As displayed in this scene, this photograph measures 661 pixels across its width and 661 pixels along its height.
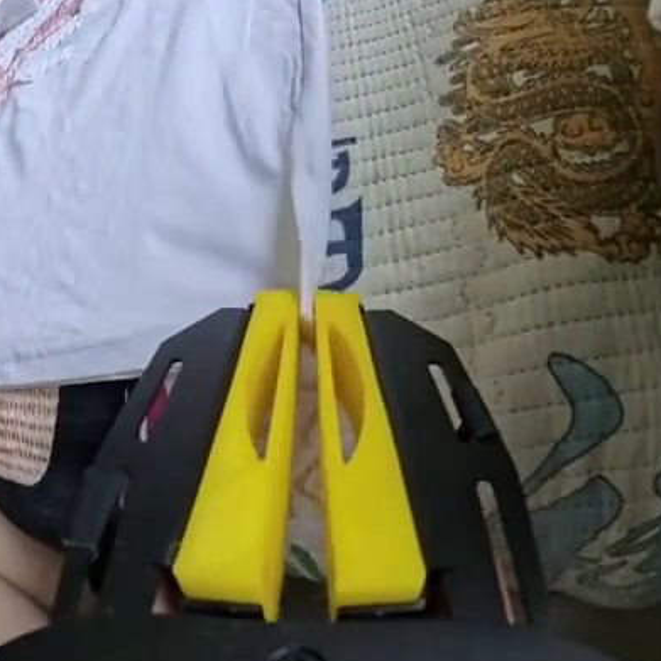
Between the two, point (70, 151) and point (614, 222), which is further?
point (70, 151)

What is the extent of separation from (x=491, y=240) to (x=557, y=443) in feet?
0.238

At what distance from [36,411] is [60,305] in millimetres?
54

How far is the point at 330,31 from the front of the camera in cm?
22.1

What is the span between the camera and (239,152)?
20.3 centimetres

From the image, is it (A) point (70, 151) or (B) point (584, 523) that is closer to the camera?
(B) point (584, 523)

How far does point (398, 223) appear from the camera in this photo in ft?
0.590

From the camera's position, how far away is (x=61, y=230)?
223mm

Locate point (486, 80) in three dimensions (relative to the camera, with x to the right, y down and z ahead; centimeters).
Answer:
(6.7, -10.4, 18.1)

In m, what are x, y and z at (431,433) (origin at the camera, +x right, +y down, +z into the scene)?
(0.018, 0.018, 0.082)

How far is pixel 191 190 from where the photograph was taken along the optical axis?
20.4 centimetres

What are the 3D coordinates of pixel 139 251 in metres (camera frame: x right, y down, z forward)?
(-0.085, -0.035, 0.202)

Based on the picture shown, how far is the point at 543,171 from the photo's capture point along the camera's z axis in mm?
162

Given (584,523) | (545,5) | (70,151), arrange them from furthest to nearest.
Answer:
(70,151) → (545,5) → (584,523)

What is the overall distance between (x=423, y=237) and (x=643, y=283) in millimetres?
80

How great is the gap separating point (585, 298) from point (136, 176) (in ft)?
0.666

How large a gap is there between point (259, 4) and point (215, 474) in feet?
0.881

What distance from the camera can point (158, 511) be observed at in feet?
0.223

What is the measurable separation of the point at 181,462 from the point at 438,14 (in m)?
0.228

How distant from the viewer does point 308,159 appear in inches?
7.31

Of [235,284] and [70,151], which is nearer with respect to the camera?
[235,284]

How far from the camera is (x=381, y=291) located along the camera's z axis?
0.575 ft

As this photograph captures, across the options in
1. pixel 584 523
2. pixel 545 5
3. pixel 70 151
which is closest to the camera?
pixel 584 523
